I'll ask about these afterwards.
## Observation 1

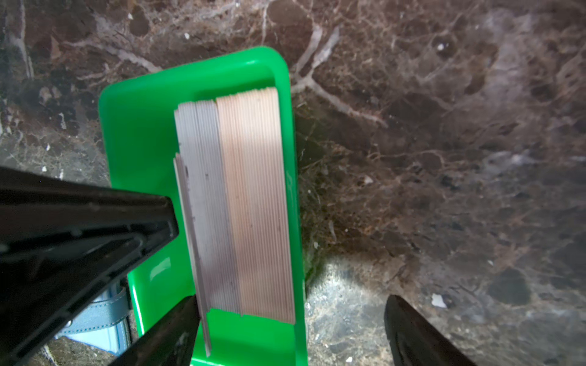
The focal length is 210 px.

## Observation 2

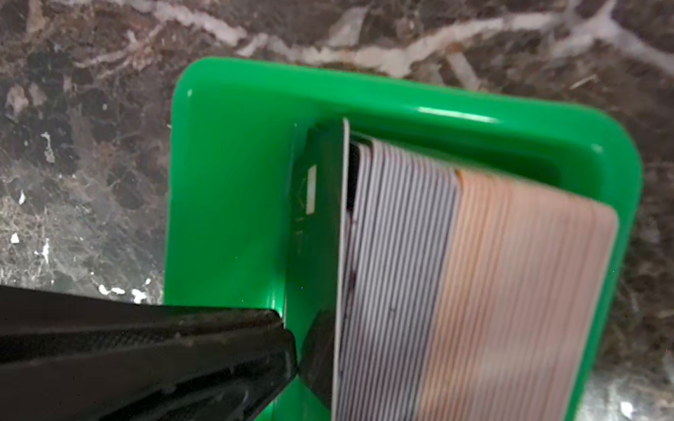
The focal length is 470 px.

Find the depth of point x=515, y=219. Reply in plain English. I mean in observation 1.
Point x=515, y=219 appears at a camera distance of 9.2 cm.
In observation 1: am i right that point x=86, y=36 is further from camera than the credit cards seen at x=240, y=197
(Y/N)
Y
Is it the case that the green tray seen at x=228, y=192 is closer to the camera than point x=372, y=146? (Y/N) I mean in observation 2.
N
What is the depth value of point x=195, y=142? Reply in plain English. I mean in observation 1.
Along the camera's viewing axis, point x=195, y=142 is 8.6 cm out.
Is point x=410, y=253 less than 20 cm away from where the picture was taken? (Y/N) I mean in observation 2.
Y
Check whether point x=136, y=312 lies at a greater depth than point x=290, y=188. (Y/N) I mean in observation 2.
N
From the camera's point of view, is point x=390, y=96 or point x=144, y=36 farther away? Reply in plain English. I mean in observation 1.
Comparing point x=144, y=36 with point x=390, y=96, the object at greater depth is point x=144, y=36.
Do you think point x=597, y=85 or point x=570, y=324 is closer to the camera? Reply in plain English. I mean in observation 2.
Checking point x=597, y=85 against point x=570, y=324, the one with less depth is point x=570, y=324.
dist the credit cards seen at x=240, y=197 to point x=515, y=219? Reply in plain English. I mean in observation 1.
The distance of the credit cards seen at x=240, y=197 from point x=515, y=219 is about 12.2 cm.
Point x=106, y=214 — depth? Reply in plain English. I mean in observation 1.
The z-distance from the camera to point x=106, y=214 is 7.8 cm.
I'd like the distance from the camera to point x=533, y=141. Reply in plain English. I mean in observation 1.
Point x=533, y=141 lies at roughly 8.6 cm from the camera.
